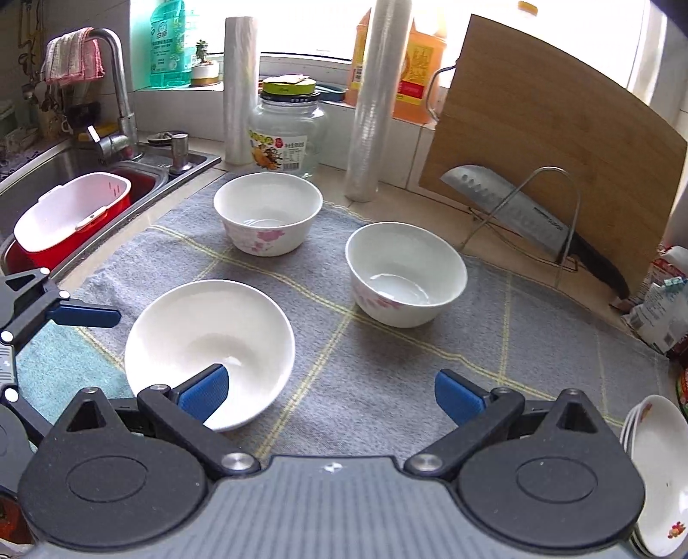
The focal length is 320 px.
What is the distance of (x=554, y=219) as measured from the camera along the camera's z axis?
30.6 centimetres

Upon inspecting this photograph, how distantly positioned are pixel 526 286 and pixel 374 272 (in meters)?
0.199

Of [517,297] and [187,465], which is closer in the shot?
[187,465]

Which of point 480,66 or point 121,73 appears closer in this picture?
point 480,66

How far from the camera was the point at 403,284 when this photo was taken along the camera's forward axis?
316mm

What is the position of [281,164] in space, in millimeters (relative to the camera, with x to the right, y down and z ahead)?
(-69, -176, 409)

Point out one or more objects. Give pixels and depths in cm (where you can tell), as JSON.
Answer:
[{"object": "glass jar", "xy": [286, 129]}, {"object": "cutting board", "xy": [551, 129], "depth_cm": 27.6}, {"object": "wire rack", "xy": [516, 211]}, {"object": "sink", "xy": [65, 172]}]

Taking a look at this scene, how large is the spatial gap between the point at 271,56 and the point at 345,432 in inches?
25.54

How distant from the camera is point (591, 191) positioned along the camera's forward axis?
11.07 inches

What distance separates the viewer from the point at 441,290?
287 mm

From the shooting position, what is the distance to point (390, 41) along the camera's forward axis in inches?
10.77

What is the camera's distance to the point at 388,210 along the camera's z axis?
422 mm

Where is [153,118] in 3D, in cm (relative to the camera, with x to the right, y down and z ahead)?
(-39.7, -38.9, 55.7)

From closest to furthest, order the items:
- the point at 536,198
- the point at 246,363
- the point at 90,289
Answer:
1. the point at 246,363
2. the point at 90,289
3. the point at 536,198

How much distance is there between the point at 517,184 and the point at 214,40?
2.127 feet

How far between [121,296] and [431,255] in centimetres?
30.4

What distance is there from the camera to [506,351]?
0.911 ft

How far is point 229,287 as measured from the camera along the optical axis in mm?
224
